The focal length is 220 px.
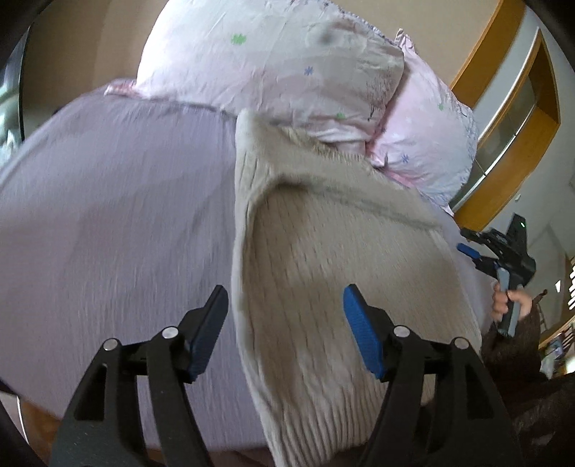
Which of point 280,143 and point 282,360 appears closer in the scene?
point 282,360

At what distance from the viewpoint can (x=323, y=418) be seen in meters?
0.108

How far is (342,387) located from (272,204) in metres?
0.180

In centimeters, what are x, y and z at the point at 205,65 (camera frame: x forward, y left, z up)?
(26.2, 13.1, 28.0)

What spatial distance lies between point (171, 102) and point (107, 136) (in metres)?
0.160

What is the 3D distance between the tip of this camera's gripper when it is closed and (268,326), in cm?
2.7

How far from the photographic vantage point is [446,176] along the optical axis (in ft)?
1.768

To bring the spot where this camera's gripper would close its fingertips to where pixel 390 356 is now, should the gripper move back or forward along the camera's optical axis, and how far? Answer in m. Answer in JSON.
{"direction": "back", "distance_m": 0.064}

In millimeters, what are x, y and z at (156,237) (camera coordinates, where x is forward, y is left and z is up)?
(150, 99, -1)

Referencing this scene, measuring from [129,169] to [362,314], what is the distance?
23.3 centimetres

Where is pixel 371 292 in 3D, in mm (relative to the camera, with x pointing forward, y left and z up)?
(208, -86, -56)

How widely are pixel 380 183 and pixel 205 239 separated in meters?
0.399

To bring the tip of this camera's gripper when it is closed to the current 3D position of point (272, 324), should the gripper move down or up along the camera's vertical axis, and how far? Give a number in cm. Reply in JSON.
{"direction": "down", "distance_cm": 2.4}

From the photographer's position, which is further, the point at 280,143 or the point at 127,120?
the point at 280,143

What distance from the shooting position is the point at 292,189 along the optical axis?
0.870ft

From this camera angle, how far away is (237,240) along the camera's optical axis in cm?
16.8

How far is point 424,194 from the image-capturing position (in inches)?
24.43

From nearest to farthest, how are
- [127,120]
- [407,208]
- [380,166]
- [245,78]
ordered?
[127,120]
[245,78]
[407,208]
[380,166]

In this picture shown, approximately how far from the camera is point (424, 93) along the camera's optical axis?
40.8 cm

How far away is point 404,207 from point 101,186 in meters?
0.488

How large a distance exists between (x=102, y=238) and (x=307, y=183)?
0.245 m

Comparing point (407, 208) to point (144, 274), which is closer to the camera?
point (144, 274)

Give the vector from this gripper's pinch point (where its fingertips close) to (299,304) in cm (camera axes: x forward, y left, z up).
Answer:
(3.2, -1.0, -1.6)

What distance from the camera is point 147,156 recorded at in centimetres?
19.5

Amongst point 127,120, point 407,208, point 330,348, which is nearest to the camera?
point 330,348

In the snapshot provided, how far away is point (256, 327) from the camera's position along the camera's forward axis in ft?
0.427

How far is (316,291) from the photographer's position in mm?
178
